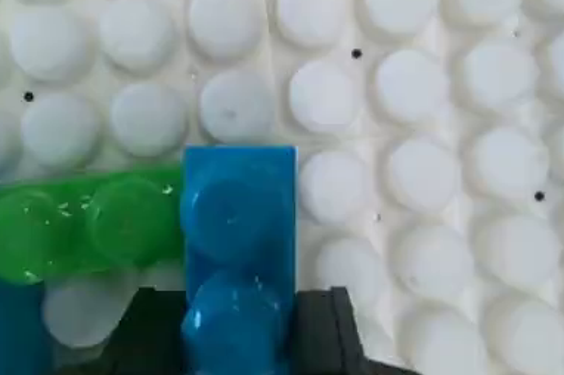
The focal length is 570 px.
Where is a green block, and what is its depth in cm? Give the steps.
Location: (92, 223)
Opposite edges: (76, 178), (87, 272)
Span in the image = √((87 − 76)² + (272 − 178)²) = 95 px
True span ≈ 2.8 cm
Depth = focal length × true span ÷ span in the image = 570 × 2.8 ÷ 95 = 16.8 cm
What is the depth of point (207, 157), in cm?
13.6
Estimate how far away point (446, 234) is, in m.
0.202
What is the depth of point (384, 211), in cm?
20.9
